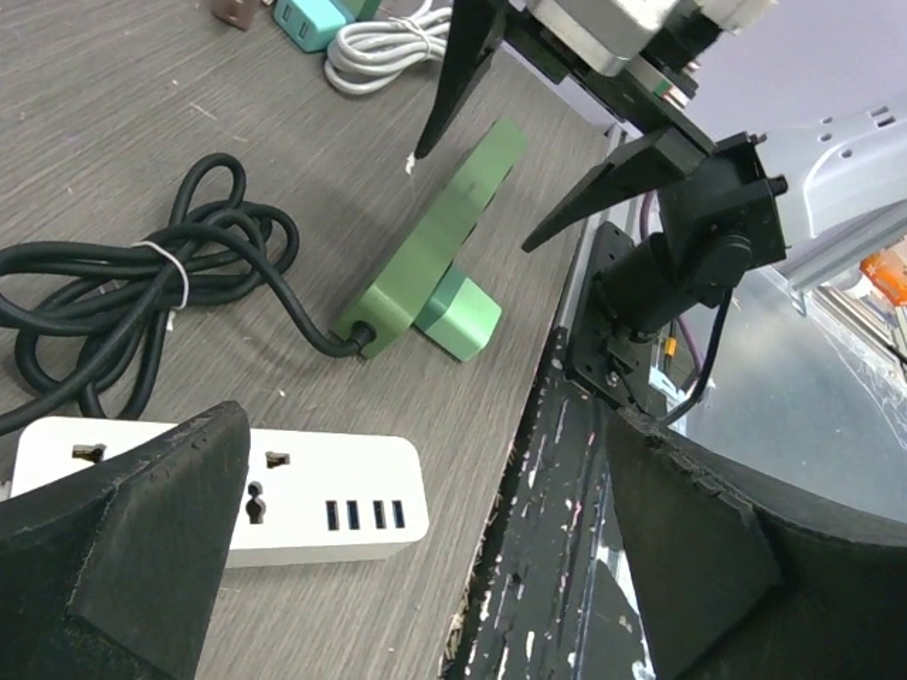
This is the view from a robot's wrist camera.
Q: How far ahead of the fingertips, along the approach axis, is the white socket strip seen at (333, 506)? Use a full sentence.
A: Depth-wise, along the approach, the white socket strip seen at (333, 506) lies in front of the fingers by 2.8 cm.
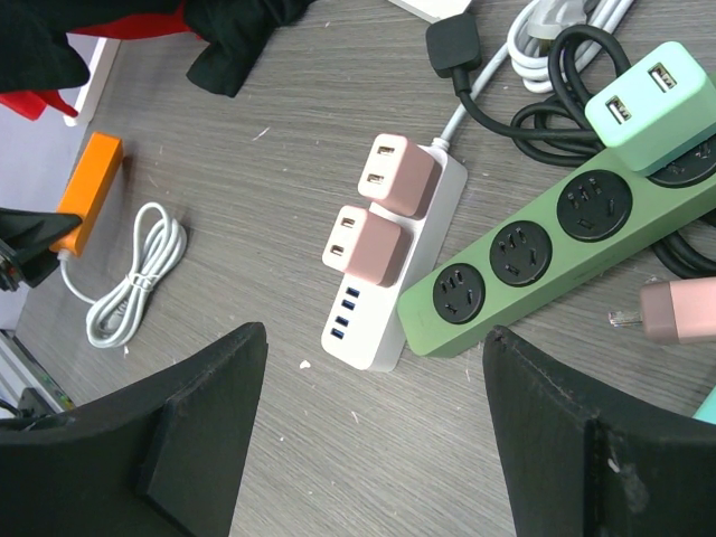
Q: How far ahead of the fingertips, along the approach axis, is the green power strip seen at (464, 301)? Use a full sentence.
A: Depth-wise, along the approach, the green power strip seen at (464, 301) lies in front of the fingers by 8.7 cm.
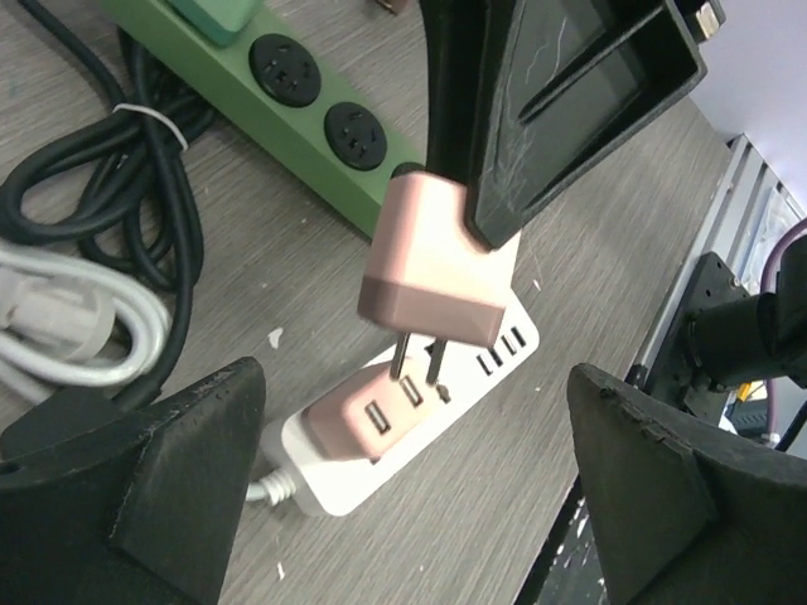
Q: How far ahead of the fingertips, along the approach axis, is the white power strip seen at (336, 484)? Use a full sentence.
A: Depth-wise, along the approach, the white power strip seen at (336, 484) lies in front of the fingers by 0.8 cm.
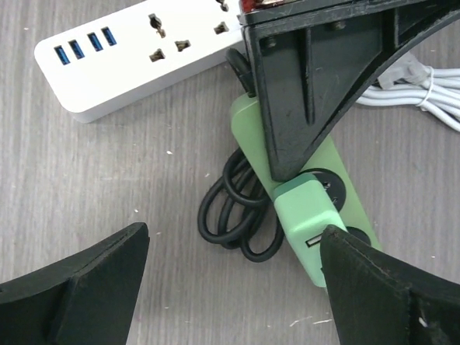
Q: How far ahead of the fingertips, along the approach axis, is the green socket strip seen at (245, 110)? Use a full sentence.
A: Depth-wise, along the approach, the green socket strip seen at (245, 110) lies in front of the fingers by 5.9 cm.
